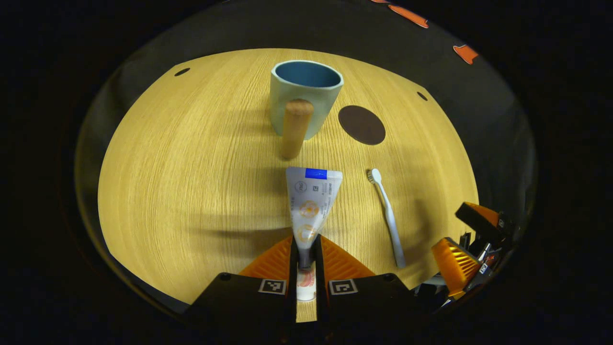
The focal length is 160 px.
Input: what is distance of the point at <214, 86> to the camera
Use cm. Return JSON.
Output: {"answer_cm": 27.1}
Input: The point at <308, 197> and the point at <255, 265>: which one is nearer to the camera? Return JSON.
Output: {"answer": "point at <255, 265>"}
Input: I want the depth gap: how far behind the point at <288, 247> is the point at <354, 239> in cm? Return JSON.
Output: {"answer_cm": 6.9}
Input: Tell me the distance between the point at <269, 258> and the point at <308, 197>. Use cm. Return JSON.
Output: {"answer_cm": 6.7}
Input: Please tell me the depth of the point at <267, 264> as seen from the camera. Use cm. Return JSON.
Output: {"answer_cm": 9.0}
